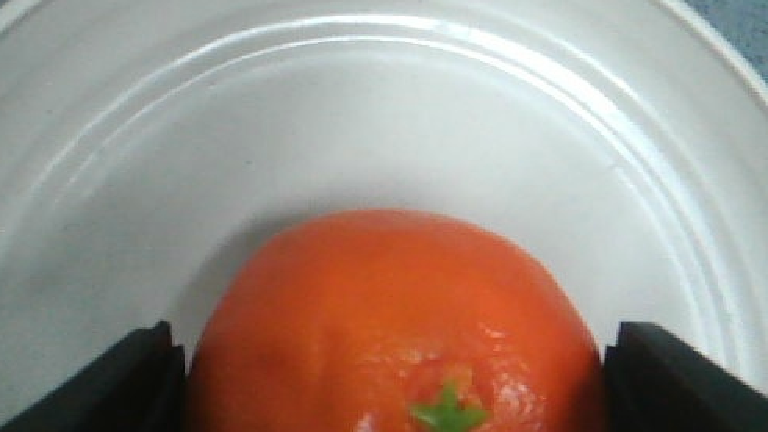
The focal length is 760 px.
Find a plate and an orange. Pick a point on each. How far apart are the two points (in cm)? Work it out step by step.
Plate: at (363, 47), depth ≈ 16.7 cm
Orange: at (401, 407), depth ≈ 9.6 cm
Gap in the image plane ≈ 6.0 cm
Depth gap = 16.7 − 9.6 = 7.1 cm
Straight-line distance = √(gap in the image plane² + depth gap²) = √(6.0² + 7.1²) = 9.3 cm
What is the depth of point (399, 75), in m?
0.170
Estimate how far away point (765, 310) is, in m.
0.170
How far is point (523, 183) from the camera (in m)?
0.176
